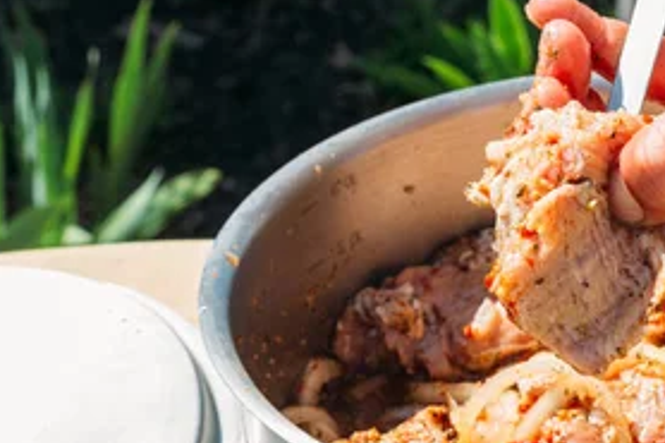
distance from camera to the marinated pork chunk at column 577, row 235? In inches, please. 29 inches.
